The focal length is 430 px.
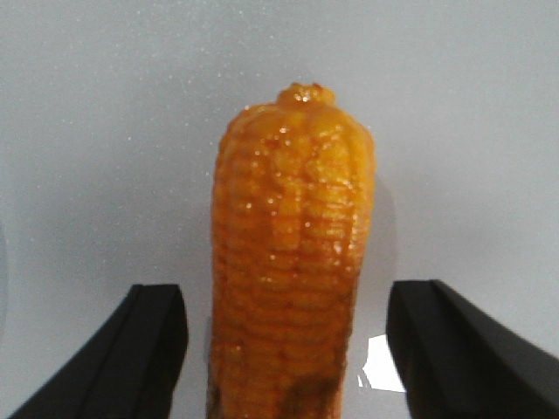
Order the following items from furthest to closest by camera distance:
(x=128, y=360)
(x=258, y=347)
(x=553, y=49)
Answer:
(x=553, y=49)
(x=258, y=347)
(x=128, y=360)

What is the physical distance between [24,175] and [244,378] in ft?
0.359

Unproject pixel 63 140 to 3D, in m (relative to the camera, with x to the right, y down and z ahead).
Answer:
(-0.076, -0.021, 0.154)

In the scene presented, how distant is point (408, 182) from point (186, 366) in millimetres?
101

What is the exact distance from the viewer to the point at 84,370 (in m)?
0.078

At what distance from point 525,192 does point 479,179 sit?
0.015 meters

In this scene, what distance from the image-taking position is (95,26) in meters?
0.151

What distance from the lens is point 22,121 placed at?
155 millimetres

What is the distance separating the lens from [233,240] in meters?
0.105

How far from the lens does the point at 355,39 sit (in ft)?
0.469

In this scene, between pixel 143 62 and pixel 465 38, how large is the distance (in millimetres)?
108

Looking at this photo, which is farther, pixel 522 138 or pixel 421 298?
pixel 522 138

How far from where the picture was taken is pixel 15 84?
15.4cm

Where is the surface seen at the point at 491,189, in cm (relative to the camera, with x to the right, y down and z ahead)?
(7.0, -0.3, 14.2)

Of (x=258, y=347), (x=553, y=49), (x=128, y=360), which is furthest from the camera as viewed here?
(x=553, y=49)

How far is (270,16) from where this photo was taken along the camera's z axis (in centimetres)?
14.5

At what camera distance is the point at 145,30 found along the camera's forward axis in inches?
5.88

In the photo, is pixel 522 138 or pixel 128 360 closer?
pixel 128 360

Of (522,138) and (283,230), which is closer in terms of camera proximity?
(283,230)

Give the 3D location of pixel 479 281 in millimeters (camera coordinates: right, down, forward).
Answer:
(67, 27, 144)

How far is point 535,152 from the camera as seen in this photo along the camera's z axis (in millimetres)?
140

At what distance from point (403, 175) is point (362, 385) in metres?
0.073

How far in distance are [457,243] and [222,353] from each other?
85 millimetres
